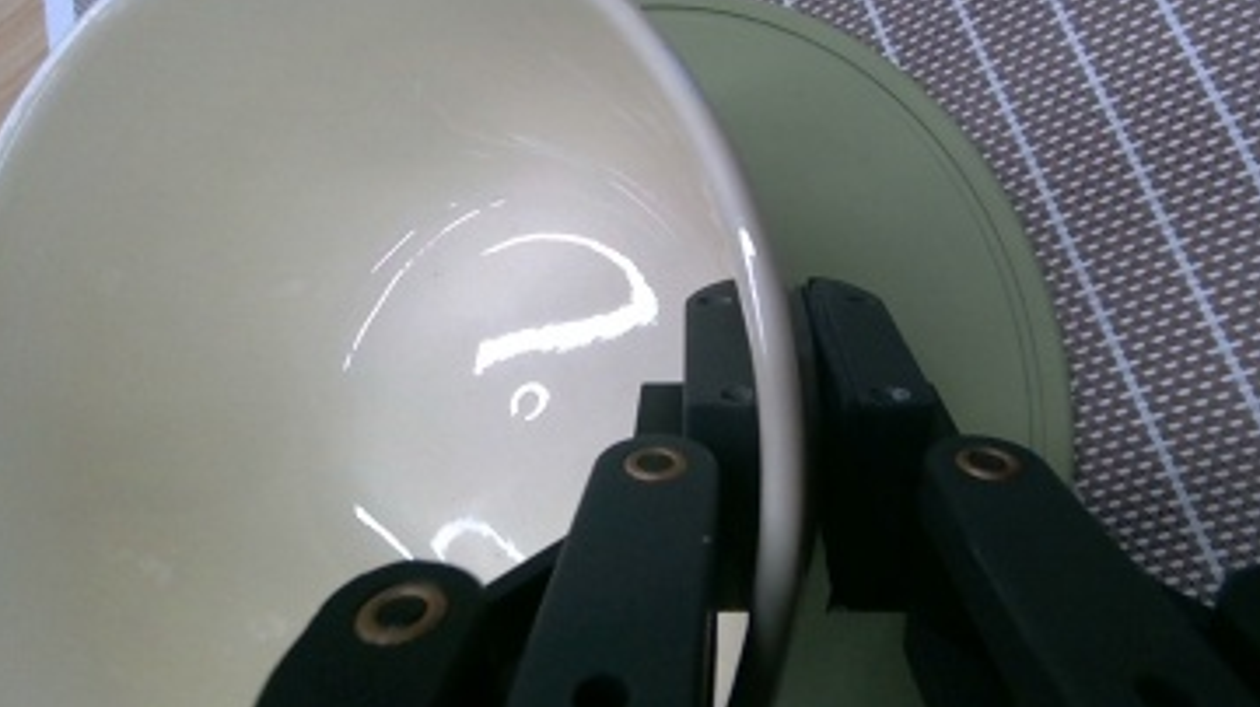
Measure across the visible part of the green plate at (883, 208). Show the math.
True size ≈ 3.3 cm
Opposite edges: (812, 276), (958, 130)
Size in the image = √((958 − 812)² + (276 − 130)²) = 206 px
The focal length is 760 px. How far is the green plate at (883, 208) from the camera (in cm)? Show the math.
Distance = focal length × true size ÷ size in the image = 760 × 3.3 ÷ 206 = 12.2 cm
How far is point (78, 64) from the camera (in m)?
0.123
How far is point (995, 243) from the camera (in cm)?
11.6
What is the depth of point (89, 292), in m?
0.143
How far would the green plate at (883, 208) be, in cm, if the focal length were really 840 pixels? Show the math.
Distance = focal length × true size ÷ size in the image = 840 × 3.3 ÷ 206 = 13.5 cm
